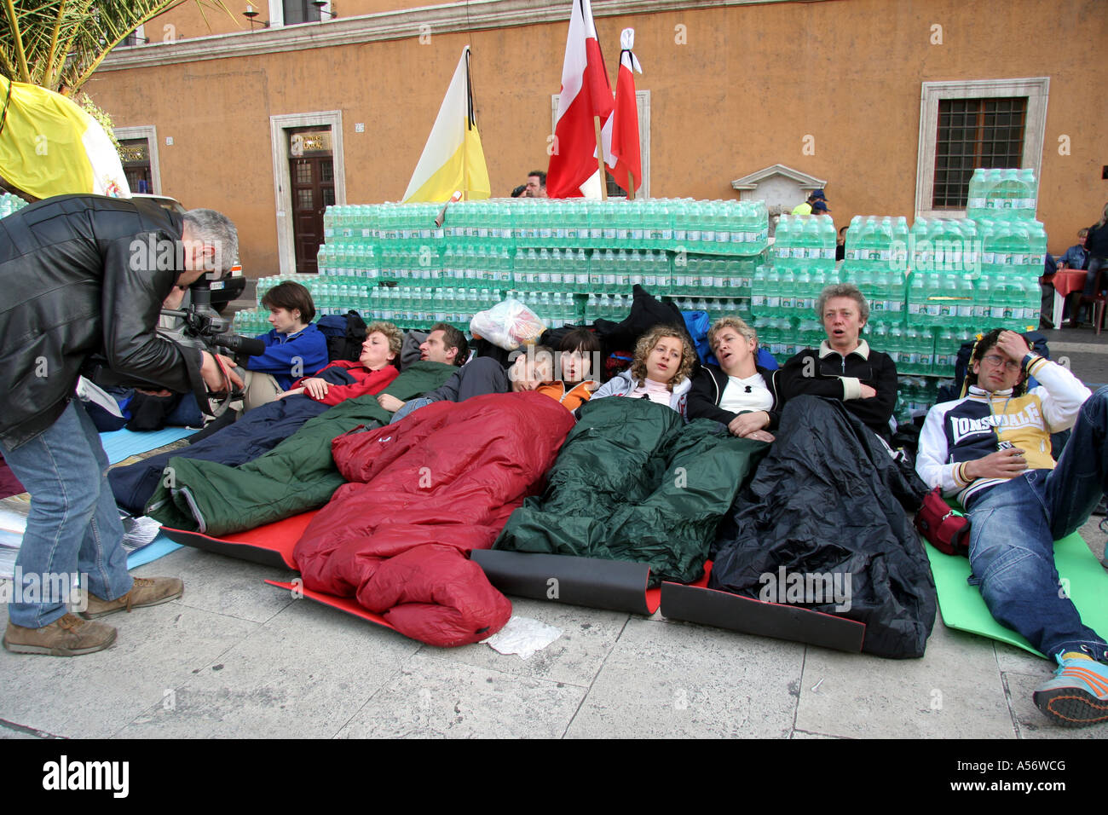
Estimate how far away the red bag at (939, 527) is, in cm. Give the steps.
Edges: (919, 508), (968, 555)
True span ≈ 31.1 cm
Span in the image = √((968 − 919)² + (555 − 508)²) = 68 px
Focal length ≈ 770 px
Depth = focal length × true span / span in the image = 770 × 31.1 / 68 = 352.2 cm
